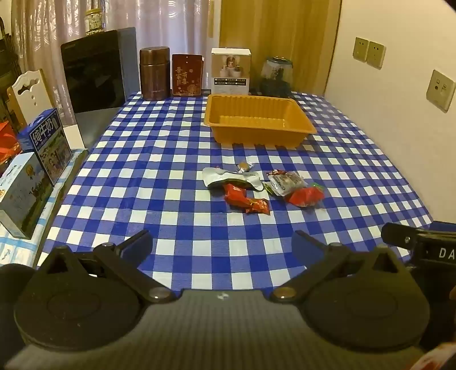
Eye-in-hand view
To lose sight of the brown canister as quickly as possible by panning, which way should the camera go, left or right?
right
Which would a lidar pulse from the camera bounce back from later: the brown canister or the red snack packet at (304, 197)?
the brown canister
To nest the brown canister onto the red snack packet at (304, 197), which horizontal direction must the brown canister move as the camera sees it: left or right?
right
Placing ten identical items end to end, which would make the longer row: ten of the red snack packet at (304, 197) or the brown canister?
the brown canister
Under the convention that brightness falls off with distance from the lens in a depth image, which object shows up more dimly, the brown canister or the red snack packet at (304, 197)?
the brown canister
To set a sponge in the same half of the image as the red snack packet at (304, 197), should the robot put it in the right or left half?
right
